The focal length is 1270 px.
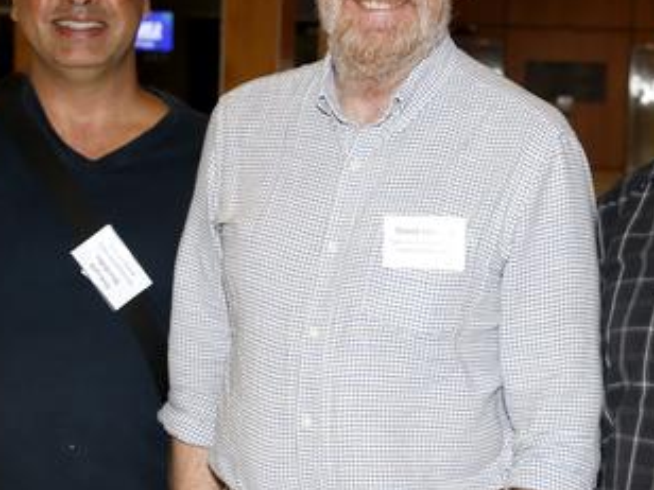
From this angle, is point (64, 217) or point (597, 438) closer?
point (597, 438)

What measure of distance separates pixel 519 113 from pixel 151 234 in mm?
694

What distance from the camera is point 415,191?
5.46 feet

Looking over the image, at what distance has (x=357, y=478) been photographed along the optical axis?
1.67 meters

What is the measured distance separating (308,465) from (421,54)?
0.57 meters

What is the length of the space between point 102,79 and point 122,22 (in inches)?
4.0

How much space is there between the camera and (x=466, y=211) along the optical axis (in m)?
1.63

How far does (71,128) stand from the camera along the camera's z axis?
2179mm

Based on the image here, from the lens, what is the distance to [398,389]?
165 centimetres

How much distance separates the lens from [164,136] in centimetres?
217

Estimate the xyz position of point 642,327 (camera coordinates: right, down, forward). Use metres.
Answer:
(0.46, 0.12, 1.84)

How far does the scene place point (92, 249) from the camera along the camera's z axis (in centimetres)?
202

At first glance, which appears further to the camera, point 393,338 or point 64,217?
point 64,217

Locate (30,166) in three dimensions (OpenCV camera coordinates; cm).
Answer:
(-47, -13, 208)

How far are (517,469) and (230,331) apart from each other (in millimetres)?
514

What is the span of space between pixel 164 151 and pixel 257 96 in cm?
29

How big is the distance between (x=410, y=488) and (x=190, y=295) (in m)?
0.48

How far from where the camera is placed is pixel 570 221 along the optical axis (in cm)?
160

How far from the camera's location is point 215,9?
12737mm

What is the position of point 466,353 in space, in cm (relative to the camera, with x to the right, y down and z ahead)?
(18, 14, 165)
